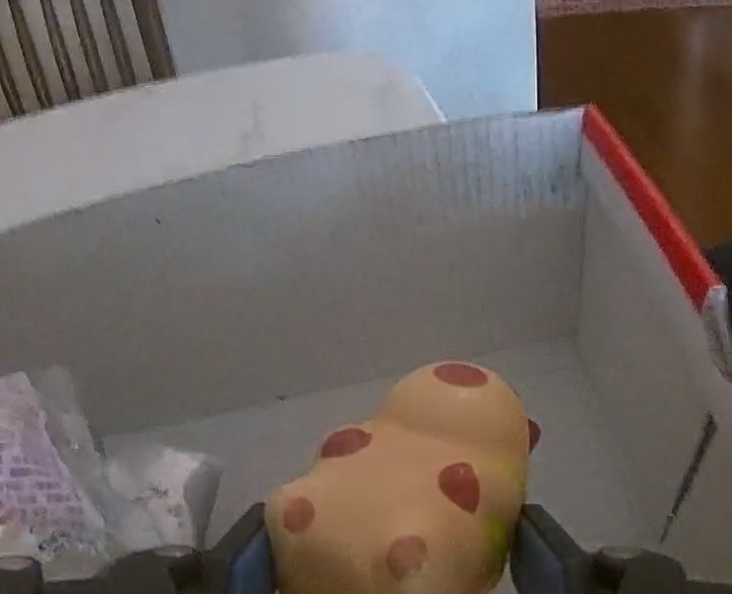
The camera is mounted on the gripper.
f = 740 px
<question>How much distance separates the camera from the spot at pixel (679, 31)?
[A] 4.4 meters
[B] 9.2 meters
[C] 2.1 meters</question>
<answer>[C]</answer>
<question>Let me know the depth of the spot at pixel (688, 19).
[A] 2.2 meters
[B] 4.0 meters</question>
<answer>[A]</answer>
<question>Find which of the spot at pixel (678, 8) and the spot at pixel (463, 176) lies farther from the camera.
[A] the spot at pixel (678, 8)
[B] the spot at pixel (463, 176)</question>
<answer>[A]</answer>
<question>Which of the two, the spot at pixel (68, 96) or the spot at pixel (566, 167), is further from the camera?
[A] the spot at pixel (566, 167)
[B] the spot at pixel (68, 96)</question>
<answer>[B]</answer>
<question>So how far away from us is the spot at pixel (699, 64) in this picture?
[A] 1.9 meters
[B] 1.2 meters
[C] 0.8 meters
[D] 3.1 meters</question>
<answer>[A]</answer>
